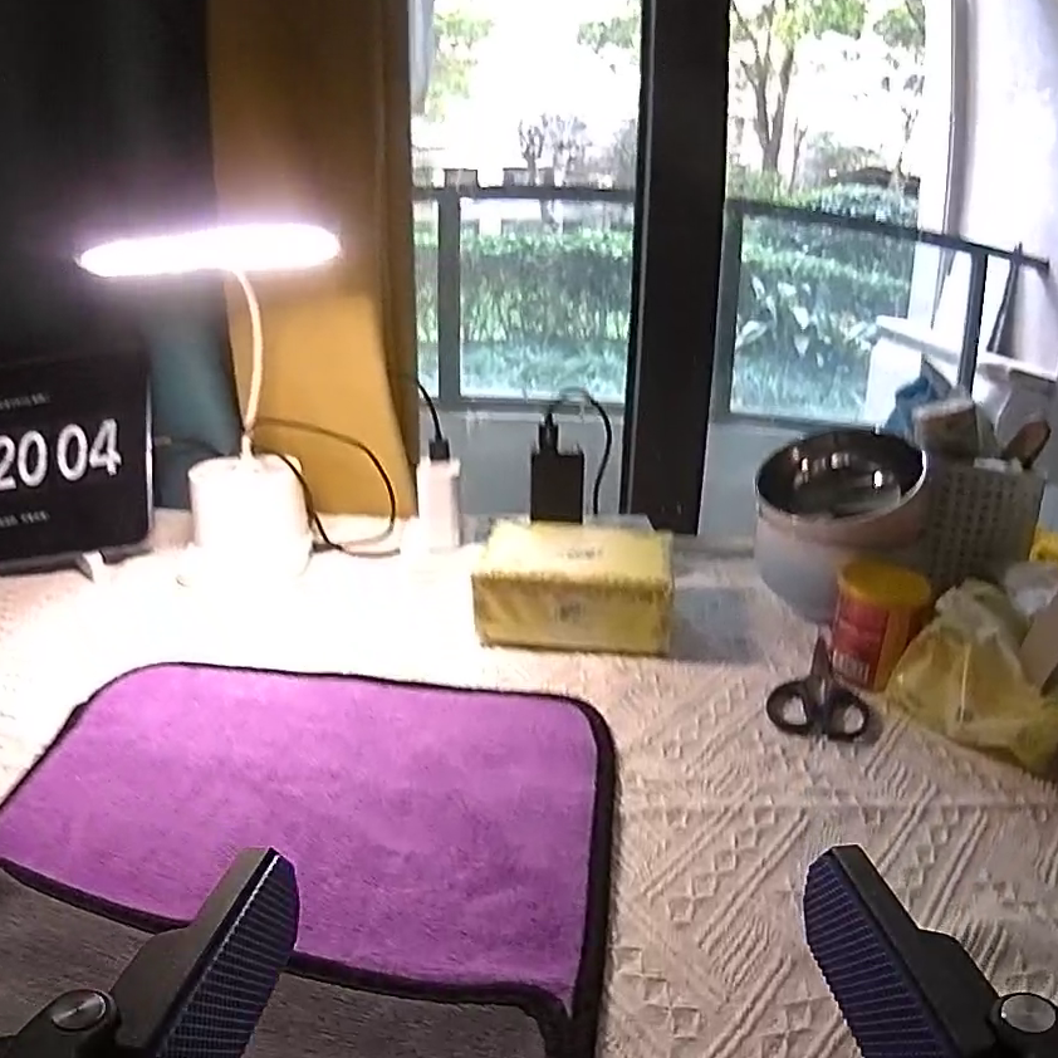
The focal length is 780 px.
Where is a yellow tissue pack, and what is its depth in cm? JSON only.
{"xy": [583, 588], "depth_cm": 45.3}
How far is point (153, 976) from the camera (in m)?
0.078
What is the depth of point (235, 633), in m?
0.483
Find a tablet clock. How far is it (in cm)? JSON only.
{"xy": [25, 464], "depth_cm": 53.4}
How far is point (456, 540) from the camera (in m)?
0.549
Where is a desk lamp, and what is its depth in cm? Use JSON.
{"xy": [248, 503], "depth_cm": 55.6}
